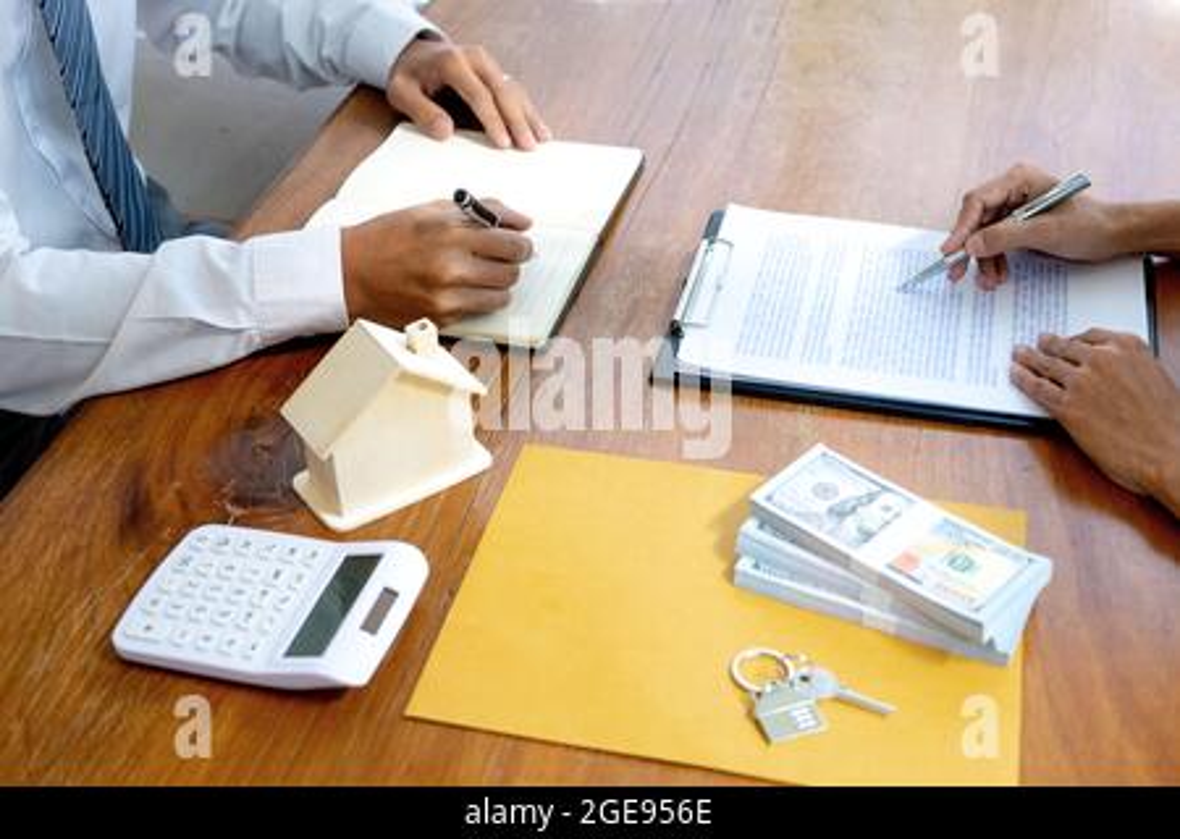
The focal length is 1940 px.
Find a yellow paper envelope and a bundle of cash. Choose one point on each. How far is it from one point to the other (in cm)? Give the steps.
Yellow paper envelope: at (669, 635), depth ≈ 102.1 cm
Bundle of cash: at (887, 559), depth ≈ 101.4 cm
Gap across the image ≈ 12.1 cm
Depth gap = 102.1 − 101.4 = 0.7 cm
Straight-line distance = √(gap across the image² + depth gap²) = √(12.1² + 0.7²) = 12.1 cm
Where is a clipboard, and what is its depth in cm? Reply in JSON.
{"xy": [803, 394], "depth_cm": 116.6}
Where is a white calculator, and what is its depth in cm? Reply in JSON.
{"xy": [274, 609], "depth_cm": 101.4}
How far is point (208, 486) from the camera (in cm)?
111.6
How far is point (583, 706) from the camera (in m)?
0.99
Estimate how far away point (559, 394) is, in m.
1.18
